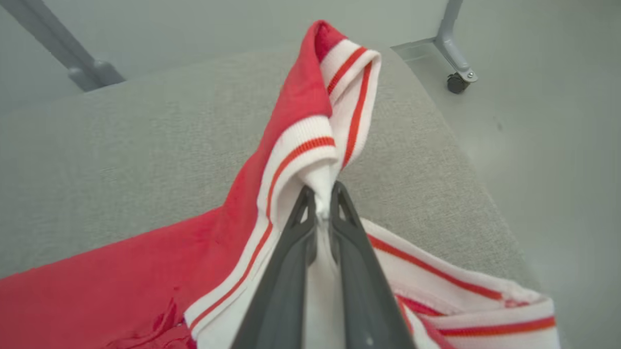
### Along the viewing direction, how far away is point (150, 255)?
19.8 centimeters

### Of point (446, 87) and point (254, 71), which is a longer way from the camera?
point (446, 87)

### Can you tell how far point (406, 111) is from the camera?
28.3 centimeters

### Work out how far point (86, 133) is from the camera's viewpoint.
27.9 centimeters

### What is the distance between point (74, 202) and point (406, 111), measured point to point?
35.1 centimeters

### Can you tell if point (74, 202) is more than 12 centimeters away from the camera?
yep

### What depth does the camera see point (530, 126) at?
65.5 centimeters

### For the log: distance between point (254, 71) and point (86, 133)?
20.6 centimeters

